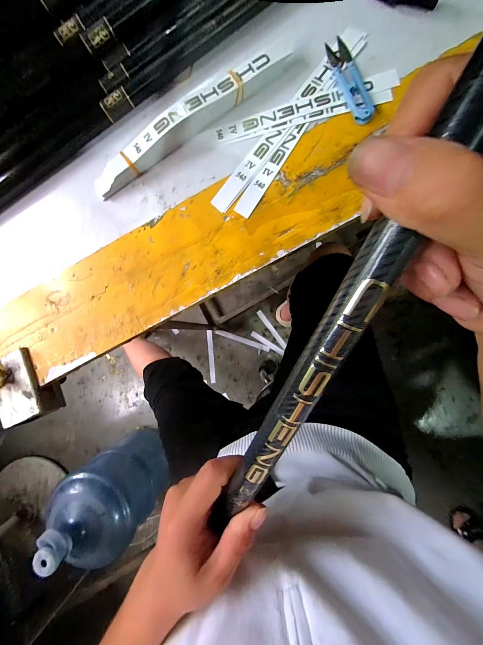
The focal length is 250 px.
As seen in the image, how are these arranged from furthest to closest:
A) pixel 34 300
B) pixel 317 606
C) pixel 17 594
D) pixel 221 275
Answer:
pixel 17 594 → pixel 34 300 → pixel 221 275 → pixel 317 606

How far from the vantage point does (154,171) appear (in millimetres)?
298

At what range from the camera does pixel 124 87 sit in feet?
0.94

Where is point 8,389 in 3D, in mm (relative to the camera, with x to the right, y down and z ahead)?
(-276, 79, 302)

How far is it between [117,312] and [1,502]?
131.9 centimetres

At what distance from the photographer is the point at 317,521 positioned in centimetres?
24.5

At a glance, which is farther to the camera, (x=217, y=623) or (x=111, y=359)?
(x=111, y=359)

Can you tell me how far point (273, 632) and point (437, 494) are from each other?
102.3 centimetres

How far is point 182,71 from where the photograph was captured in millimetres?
295

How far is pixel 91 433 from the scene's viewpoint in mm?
1099

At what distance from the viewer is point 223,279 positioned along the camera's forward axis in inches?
11.05

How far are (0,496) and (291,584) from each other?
1.41 m

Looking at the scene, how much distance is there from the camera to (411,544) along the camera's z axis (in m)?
0.21

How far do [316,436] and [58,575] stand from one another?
1.46m

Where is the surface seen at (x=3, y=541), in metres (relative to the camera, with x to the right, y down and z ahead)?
(-0.948, 0.867, 1.013)

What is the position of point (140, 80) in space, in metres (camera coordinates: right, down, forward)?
(-0.114, -0.274, 0.288)

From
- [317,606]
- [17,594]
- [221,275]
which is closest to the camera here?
[317,606]

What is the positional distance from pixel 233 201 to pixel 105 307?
0.19 meters

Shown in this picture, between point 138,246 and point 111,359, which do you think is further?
point 111,359

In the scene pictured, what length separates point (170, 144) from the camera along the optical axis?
285 millimetres

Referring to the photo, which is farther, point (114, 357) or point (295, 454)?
point (114, 357)

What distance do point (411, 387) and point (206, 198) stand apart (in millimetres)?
947

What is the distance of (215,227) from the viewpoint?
0.28 metres
